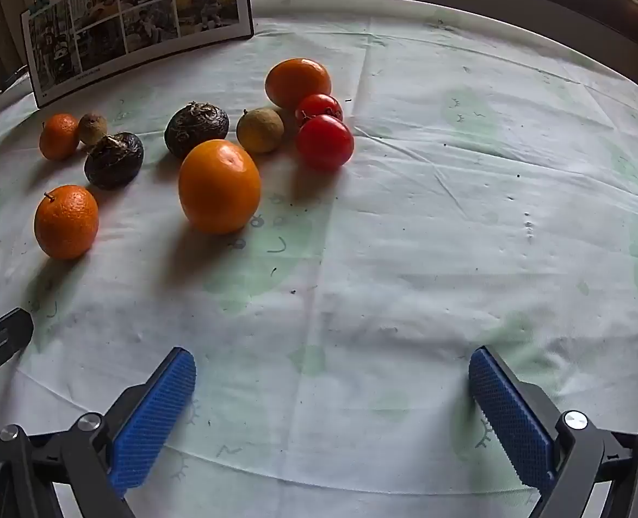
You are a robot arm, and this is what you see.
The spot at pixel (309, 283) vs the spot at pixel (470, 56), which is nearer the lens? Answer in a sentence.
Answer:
It looks like the spot at pixel (309, 283) is nearer.
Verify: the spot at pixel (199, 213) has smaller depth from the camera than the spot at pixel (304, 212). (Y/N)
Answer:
Y
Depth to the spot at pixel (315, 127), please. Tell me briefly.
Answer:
Depth: 15.4 cm.
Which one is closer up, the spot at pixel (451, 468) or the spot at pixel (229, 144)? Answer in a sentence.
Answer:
The spot at pixel (451, 468) is closer to the camera.
